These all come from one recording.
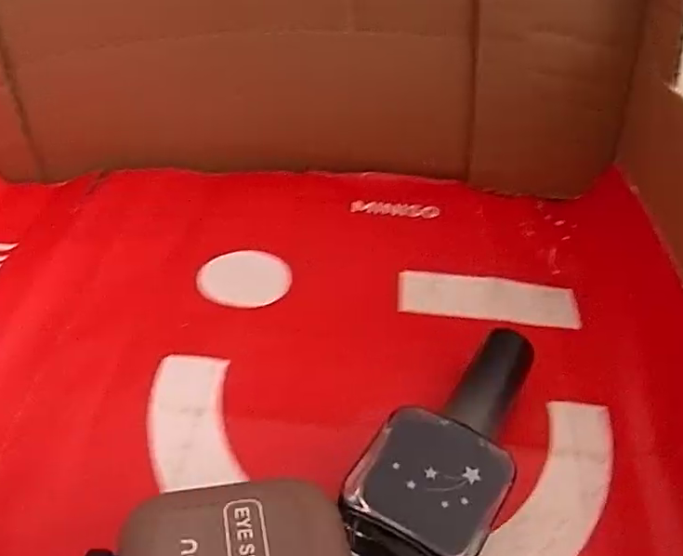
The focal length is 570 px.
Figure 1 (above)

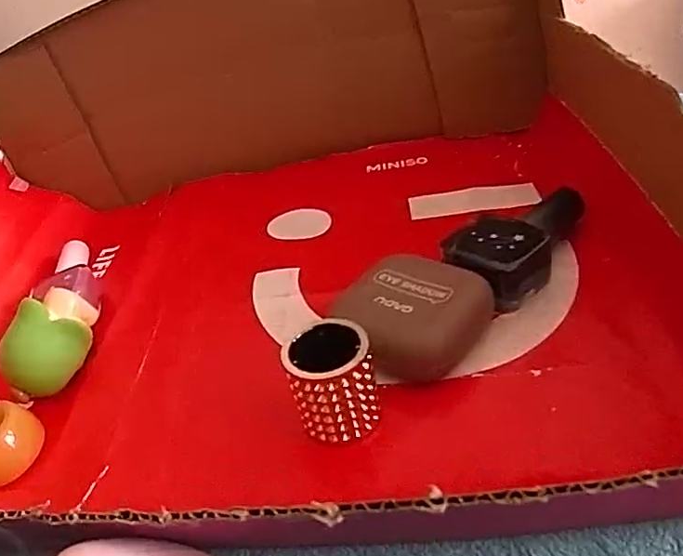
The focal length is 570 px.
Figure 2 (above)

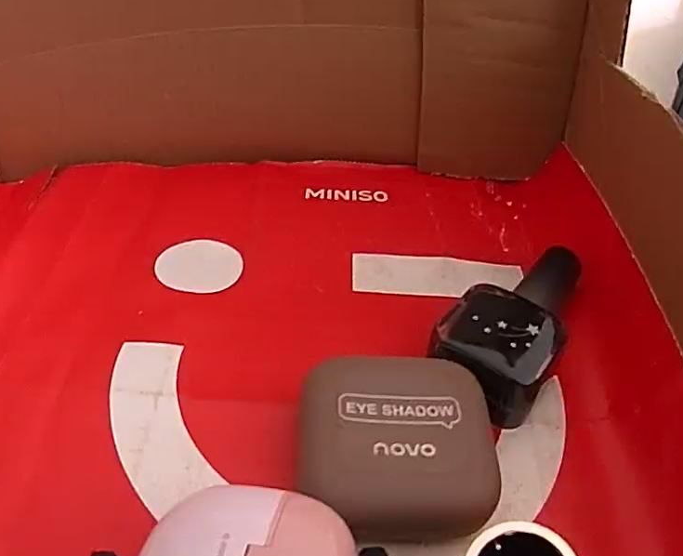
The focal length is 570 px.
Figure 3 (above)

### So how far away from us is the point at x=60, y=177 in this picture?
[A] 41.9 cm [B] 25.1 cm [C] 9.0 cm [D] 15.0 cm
[B] 25.1 cm

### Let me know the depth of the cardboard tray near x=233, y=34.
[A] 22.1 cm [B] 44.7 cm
[A] 22.1 cm

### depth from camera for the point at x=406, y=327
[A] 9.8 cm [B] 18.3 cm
[B] 18.3 cm

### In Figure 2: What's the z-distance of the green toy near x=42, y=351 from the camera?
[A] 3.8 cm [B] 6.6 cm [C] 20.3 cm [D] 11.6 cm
[C] 20.3 cm

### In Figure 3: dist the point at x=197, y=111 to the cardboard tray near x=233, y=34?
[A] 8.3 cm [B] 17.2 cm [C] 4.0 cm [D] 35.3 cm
[C] 4.0 cm

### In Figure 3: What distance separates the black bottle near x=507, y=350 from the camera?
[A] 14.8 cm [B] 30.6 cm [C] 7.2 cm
[A] 14.8 cm

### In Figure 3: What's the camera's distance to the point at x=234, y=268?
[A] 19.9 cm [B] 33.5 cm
[A] 19.9 cm

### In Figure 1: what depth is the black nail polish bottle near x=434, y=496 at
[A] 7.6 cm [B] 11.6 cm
[B] 11.6 cm

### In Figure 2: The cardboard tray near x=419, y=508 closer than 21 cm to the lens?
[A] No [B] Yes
[B] Yes

